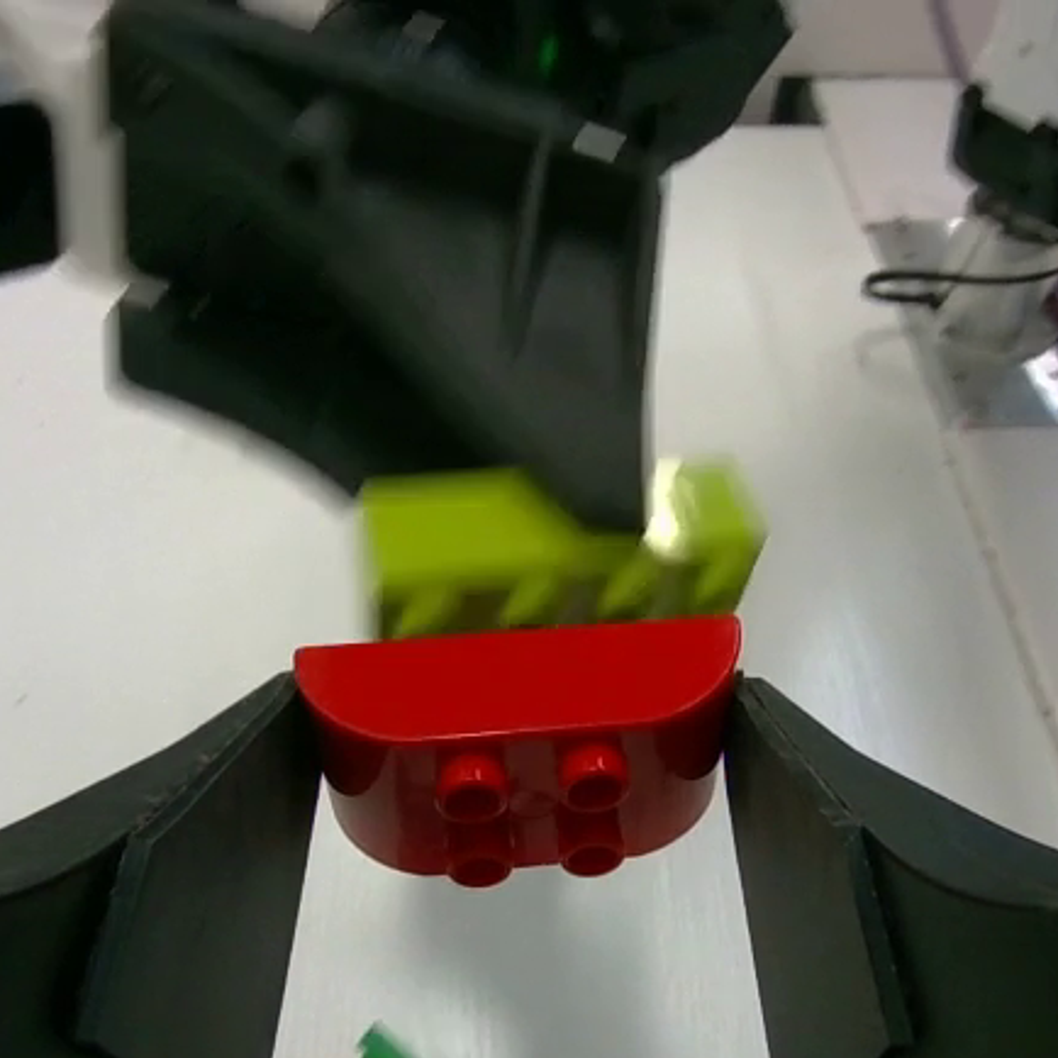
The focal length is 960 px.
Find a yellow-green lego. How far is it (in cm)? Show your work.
Pixel: (564, 557)
Edge pixels: (365, 561), (764, 529)
Apparent size = √((764 - 365)² + (561 - 529)²) = 400 px
True size ≈ 6.3 cm
Distance = focal length × true size / apparent size = 960 × 6.3 / 400 = 15.1 cm
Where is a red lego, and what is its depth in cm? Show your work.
Pixel: (520, 734)
Edge pixels: (325, 772), (721, 740)
Apparent size = √((721 - 325)² + (772 - 740)²) = 397 px
True size ≈ 5.5 cm
Distance = focal length × true size / apparent size = 960 × 5.5 / 397 = 13.3 cm
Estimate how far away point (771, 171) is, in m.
0.72
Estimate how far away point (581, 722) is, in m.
0.12
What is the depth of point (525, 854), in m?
0.14
